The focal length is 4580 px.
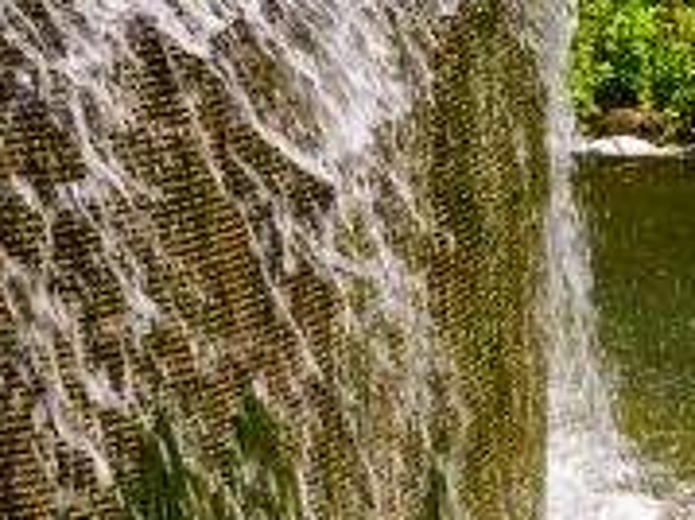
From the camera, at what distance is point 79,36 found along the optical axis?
11.1 meters

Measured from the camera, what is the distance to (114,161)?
11.2 metres

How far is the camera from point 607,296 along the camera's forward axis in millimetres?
16833

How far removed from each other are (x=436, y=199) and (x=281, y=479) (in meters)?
0.84

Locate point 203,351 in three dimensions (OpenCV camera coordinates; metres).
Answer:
(-0.36, 0.23, 11.53)

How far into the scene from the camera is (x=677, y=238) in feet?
59.6

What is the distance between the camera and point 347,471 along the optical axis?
1193cm

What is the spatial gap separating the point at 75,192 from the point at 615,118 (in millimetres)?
9680

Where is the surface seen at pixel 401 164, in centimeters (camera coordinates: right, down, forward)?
(14, -24, 1176)

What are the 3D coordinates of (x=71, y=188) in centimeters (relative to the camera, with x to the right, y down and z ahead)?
(-67, -18, 1122)

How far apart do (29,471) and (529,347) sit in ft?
6.11

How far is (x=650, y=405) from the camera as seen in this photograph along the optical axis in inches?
592

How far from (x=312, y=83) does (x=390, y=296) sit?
0.71m

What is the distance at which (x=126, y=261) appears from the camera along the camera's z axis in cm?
1130

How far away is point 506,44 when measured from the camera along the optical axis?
40.0 ft

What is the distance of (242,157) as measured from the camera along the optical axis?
37.6ft

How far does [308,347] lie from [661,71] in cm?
907
